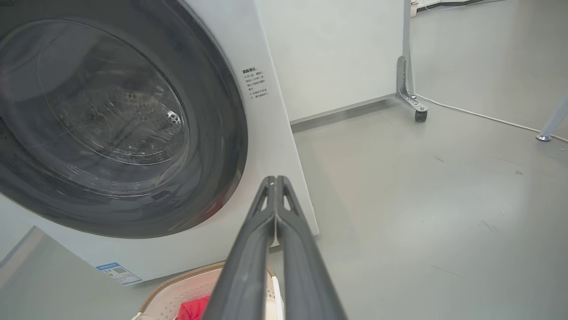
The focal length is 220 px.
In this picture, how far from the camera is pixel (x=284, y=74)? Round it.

Close to 0.94 m.

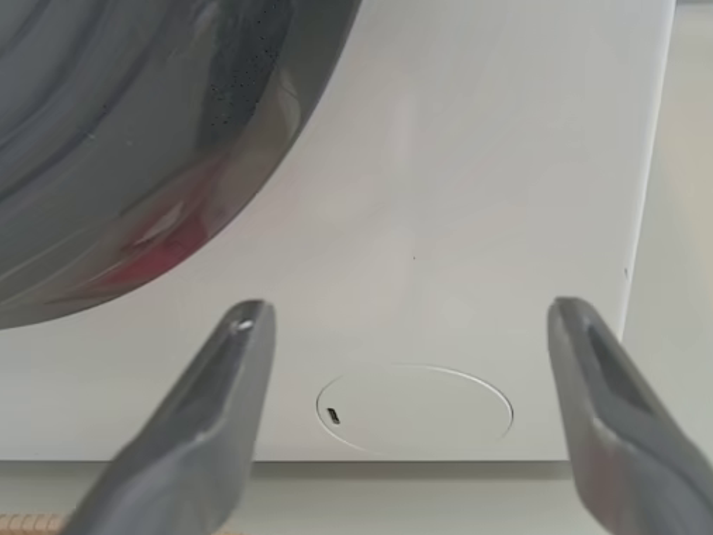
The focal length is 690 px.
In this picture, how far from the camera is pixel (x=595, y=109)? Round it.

Close to 0.24 m.

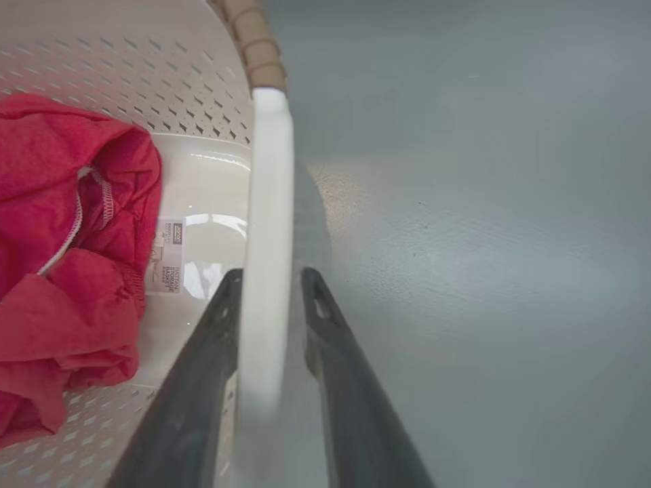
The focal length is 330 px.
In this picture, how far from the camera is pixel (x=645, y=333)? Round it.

Close to 0.21 m.

